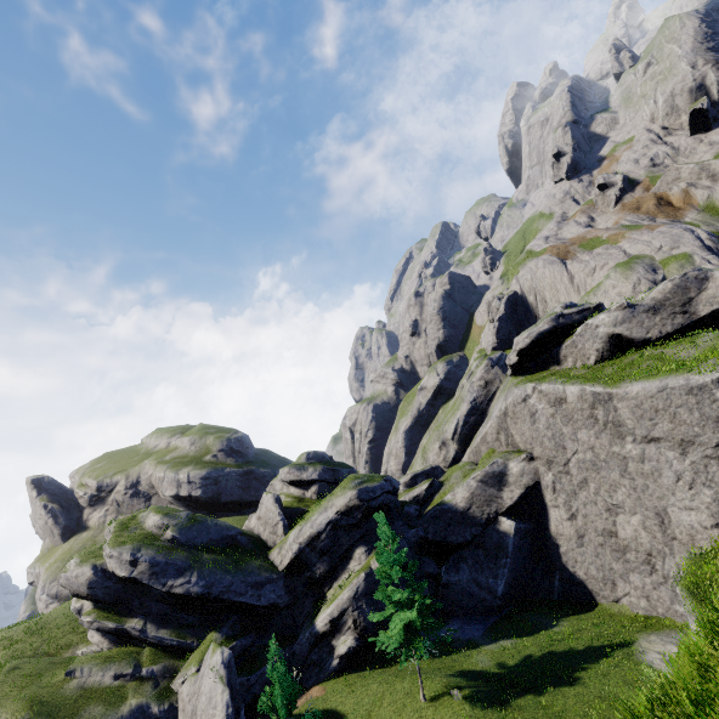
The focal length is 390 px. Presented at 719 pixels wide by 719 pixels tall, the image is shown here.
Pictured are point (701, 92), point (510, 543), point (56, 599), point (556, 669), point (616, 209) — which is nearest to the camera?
point (556, 669)

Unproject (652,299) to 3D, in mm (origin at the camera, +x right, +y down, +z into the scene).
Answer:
(24249, -4884, 31937)

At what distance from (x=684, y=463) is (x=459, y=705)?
19.0 meters

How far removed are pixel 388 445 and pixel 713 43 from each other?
328 feet

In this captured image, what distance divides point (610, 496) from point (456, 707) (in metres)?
17.2

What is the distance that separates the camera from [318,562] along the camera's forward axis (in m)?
30.9

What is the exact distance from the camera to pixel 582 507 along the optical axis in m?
30.1

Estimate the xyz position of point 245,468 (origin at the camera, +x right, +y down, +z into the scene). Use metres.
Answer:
(-17.27, 16.73, 59.03)

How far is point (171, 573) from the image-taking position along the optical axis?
96.9 feet

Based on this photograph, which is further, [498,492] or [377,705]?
[498,492]

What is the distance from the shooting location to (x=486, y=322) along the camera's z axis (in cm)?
7293

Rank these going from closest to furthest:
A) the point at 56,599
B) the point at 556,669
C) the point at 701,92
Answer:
the point at 556,669, the point at 56,599, the point at 701,92

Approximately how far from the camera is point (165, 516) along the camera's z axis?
33.6 m

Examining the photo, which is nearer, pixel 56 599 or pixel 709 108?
pixel 56 599

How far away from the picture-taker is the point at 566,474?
30943 mm

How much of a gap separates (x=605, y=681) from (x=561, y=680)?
2.25m

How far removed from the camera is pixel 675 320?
3116cm

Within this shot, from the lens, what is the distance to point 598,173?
80.2 m

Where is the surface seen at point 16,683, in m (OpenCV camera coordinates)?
(-23.75, 22.48, 26.56)

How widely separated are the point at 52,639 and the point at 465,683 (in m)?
35.5

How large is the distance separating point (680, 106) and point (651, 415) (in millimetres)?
79465

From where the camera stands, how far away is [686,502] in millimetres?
22813
